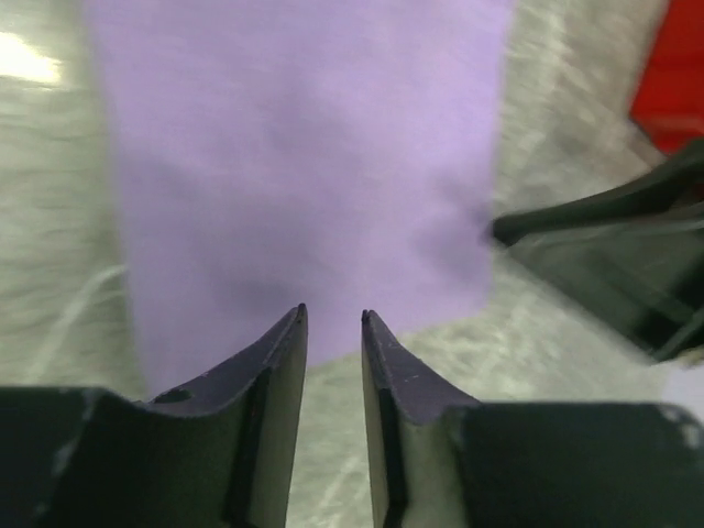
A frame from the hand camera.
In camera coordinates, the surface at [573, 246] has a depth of 184 mm.
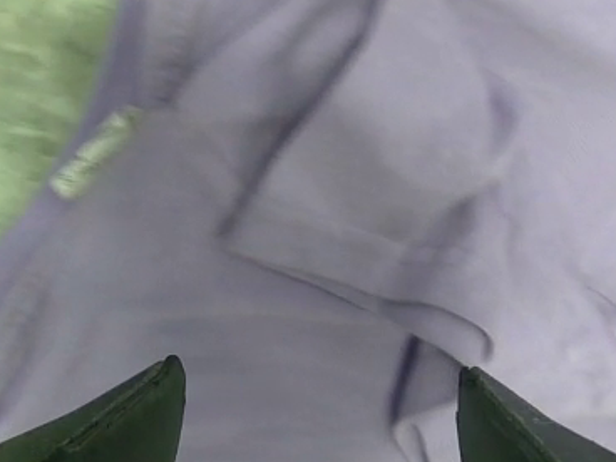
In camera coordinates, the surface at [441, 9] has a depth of 209 mm.
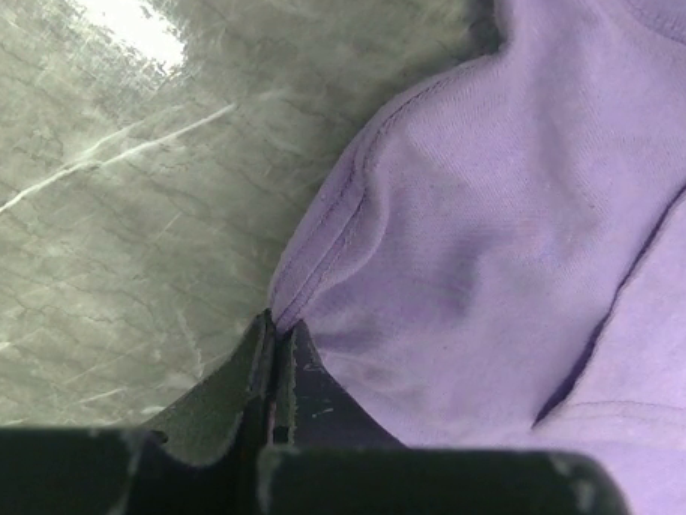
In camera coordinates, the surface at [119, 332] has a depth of 168 mm.
